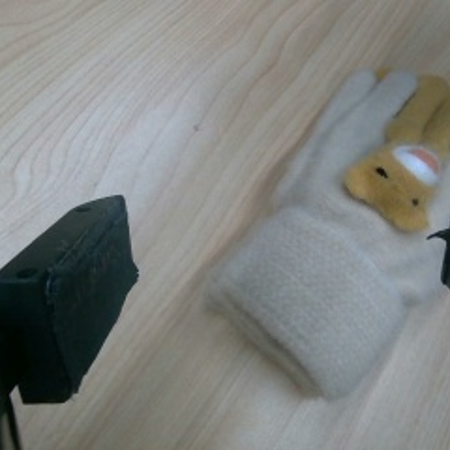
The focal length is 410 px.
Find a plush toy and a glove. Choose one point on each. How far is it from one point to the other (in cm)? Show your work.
Plush toy: at (390, 180), depth ≈ 16.5 cm
Glove: at (317, 285), depth ≈ 16.4 cm
Difference in the image plane ≈ 5.2 cm
Depth difference = 16.5 − 16.4 = 0.1 cm
Straight-line distance = √(difference in the image plane² + depth difference²) = √(5.2² + 0.1²) = 5.2 cm
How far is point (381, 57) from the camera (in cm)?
28.0
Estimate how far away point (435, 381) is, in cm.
20.3
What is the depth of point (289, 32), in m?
0.269
